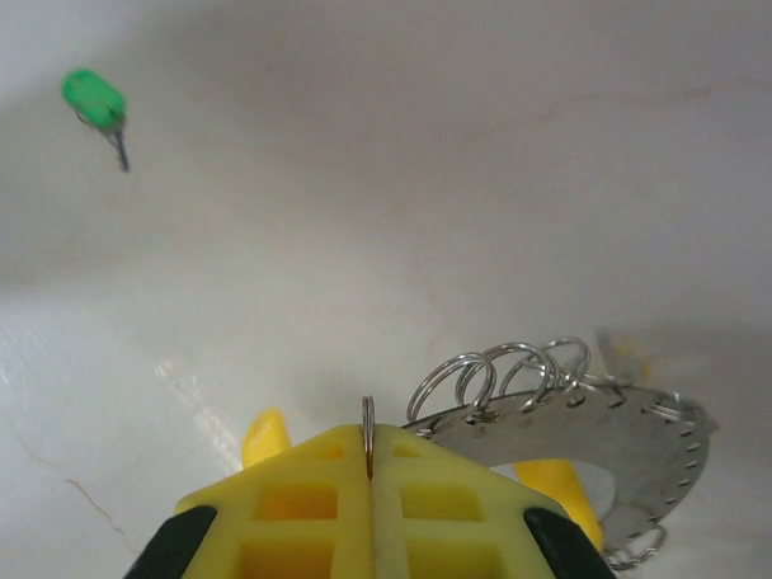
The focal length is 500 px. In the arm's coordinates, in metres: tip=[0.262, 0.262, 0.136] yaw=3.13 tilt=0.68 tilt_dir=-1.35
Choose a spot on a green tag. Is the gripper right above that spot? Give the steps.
Green tag: at (90, 95)
Where the gripper would land: (421, 407)
Offset right in the picture ≈ -0.182 m
Offset up in the picture ≈ 0.165 m
Picture right, in the arm's axes = (cos(yaw), sin(yaw)) = (cos(3.13), sin(3.13)) = (-1.000, 0.012)
Picture up, in the arm's axes = (-sin(yaw), cos(yaw)) = (-0.012, -1.000)
Move = offset right × picture right + offset up × picture up = -0.182 × (-1.000, 0.012) + 0.165 × (-0.012, -1.000) = (0.180, -0.167) m
Goal = tip + move = (0.262, 0.262) + (0.180, -0.167) = (0.442, 0.095) m
Length of the move = √(0.180² + (-0.167)²) = 0.246 m
Lined up (within 0.02 m)? 0.246 ≥ 0.02, so no
